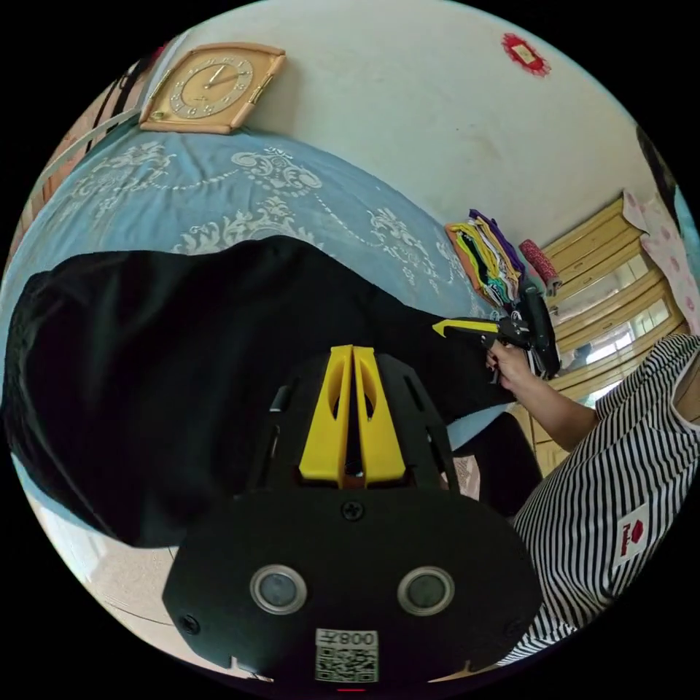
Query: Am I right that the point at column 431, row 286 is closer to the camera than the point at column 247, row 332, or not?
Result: no
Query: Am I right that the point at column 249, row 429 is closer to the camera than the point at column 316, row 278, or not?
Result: yes
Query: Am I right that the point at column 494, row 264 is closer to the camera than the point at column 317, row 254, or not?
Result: no
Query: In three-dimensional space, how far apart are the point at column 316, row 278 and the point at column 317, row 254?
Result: roughly 2.3 in
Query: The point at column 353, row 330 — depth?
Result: It's 16.0 in away.
